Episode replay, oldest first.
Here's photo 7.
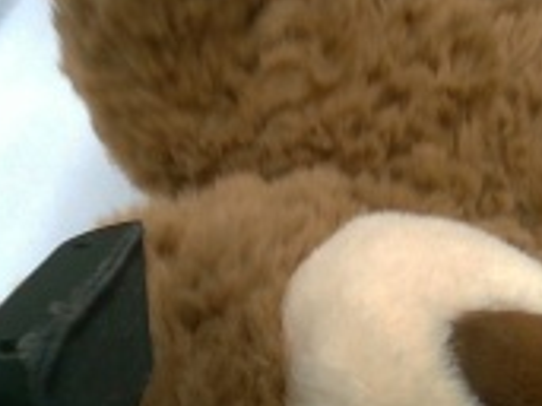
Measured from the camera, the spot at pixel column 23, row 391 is 6 cm away.
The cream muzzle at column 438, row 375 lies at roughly 8 cm from the camera.
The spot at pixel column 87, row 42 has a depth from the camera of 16 cm.
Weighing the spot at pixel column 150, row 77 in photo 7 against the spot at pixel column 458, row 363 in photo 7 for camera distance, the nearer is the spot at pixel column 458, row 363 in photo 7.
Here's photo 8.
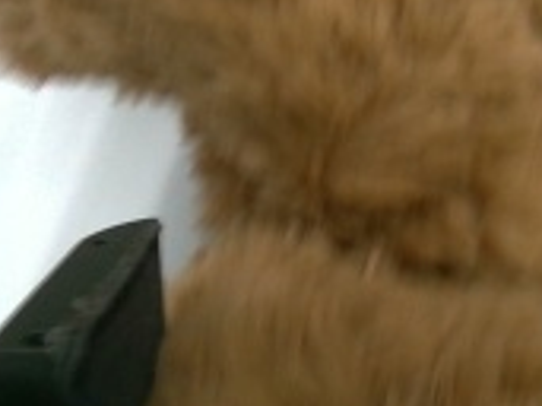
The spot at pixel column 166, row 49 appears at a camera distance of 13 cm.
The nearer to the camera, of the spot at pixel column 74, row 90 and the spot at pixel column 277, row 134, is the spot at pixel column 277, row 134.
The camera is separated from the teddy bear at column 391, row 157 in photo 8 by 13 cm.
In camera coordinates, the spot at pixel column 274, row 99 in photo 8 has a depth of 13 cm.
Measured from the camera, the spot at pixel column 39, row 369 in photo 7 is 6 cm away.
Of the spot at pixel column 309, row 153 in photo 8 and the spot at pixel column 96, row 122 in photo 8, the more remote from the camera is the spot at pixel column 96, row 122 in photo 8.
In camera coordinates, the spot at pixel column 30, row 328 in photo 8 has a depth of 7 cm.
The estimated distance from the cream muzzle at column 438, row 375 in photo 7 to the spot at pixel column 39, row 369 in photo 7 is 4 cm.
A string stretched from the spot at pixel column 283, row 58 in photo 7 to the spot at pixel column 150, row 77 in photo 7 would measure 3 cm.
